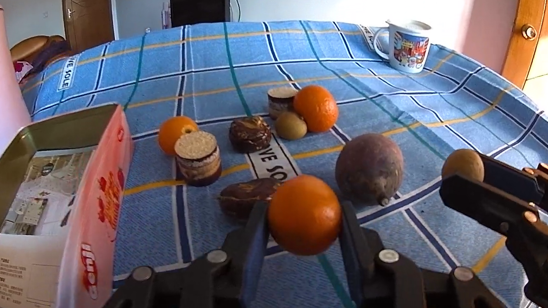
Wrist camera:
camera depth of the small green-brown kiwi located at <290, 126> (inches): 9
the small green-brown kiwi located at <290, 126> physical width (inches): 1
